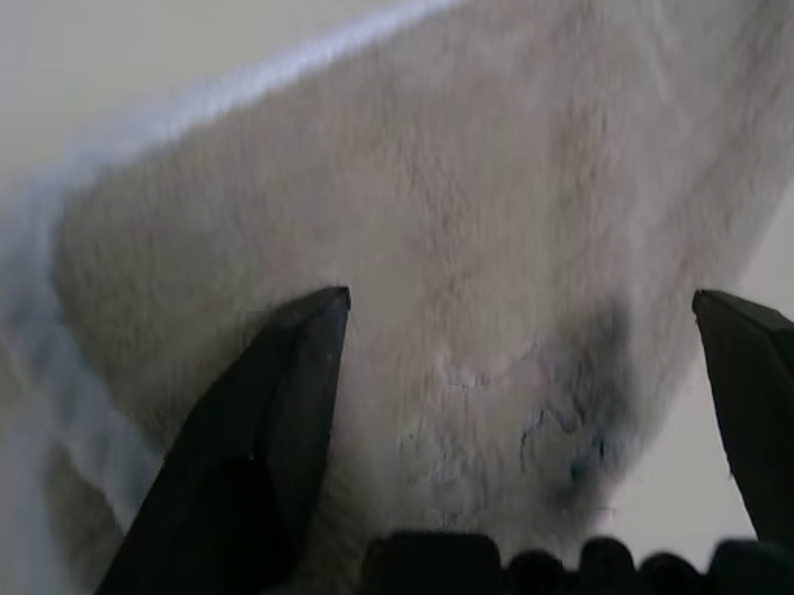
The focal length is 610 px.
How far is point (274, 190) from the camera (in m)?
0.141
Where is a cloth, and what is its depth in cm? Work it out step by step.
Pixel: (494, 252)
Edge pixels: (357, 23), (652, 437)
Apparent size = sqrt((652 - 357)**2 + (437 - 23)**2) = 508 px
Real size ~ 13.8 cm
Depth = focal length * real size / apparent size = 610 * 13.8 / 508 = 16.6 cm
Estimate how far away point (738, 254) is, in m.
0.201
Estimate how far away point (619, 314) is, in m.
0.170
